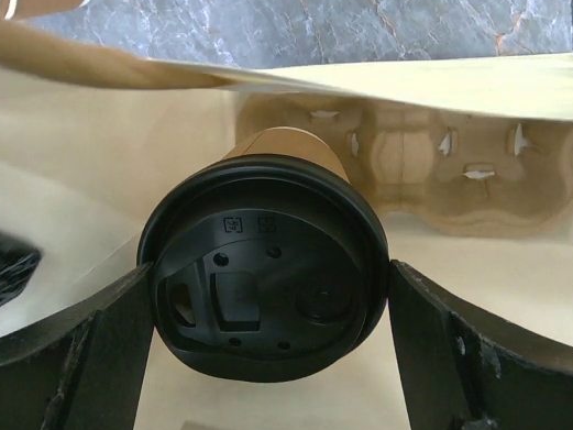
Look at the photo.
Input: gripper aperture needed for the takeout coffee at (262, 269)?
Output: 0.075m
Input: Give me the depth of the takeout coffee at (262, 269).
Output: 0.130m
